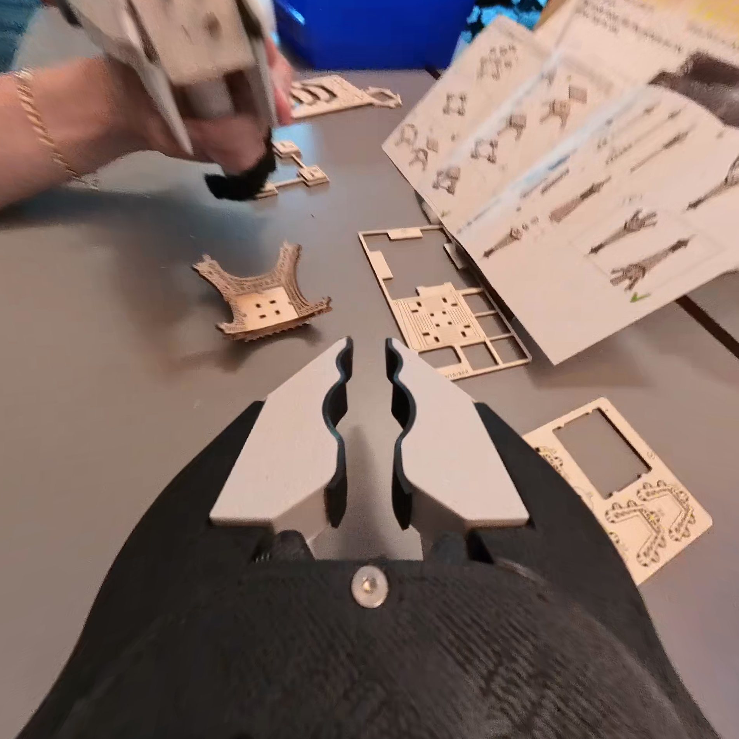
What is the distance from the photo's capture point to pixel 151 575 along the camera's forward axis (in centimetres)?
5.5

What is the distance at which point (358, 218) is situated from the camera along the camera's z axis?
306 millimetres

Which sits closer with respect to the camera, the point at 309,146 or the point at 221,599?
the point at 221,599

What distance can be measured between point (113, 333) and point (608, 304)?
0.327 meters

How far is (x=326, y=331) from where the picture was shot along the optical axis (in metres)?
0.231

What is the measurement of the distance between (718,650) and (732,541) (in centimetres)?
6.4

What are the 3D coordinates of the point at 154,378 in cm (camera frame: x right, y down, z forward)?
(-13.4, 0.5, 19.6)

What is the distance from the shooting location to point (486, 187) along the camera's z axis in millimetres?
290

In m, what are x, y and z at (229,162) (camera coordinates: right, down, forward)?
(-0.094, -0.141, 0.211)

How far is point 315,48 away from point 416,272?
45.2 centimetres

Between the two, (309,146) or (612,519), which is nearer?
(612,519)

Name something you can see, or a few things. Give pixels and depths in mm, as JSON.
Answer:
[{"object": "open instruction booklet", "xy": [582, 177], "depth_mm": 236}]

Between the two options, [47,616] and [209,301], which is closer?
[47,616]

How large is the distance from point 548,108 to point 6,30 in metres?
3.799

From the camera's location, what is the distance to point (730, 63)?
216 millimetres

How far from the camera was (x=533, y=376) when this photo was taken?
0.233 meters

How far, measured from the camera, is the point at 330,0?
42.3 cm

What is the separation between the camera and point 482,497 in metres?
0.068
